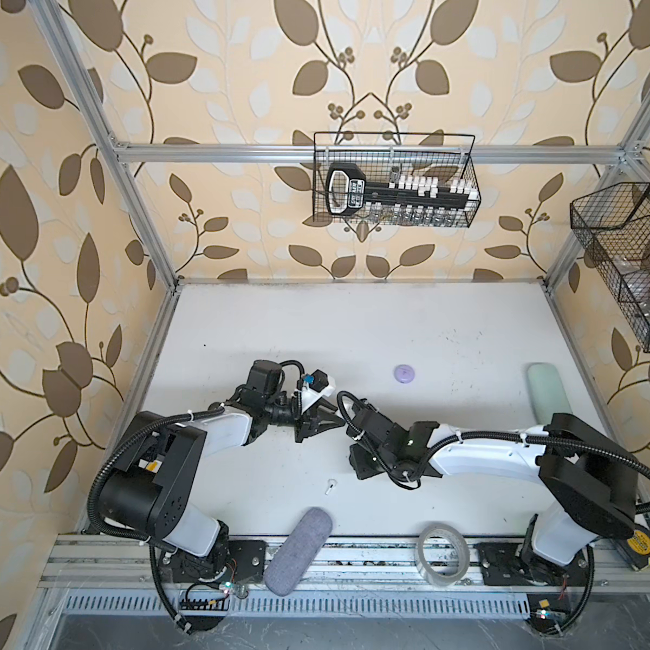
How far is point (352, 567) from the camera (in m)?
0.758
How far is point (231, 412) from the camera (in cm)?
66.0
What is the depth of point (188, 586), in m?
0.730
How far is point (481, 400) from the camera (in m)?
0.980
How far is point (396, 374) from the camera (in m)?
1.011
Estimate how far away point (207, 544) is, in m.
0.631
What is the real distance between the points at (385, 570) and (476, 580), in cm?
16.8
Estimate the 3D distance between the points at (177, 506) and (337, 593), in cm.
41.7
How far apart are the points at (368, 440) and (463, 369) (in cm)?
45.9
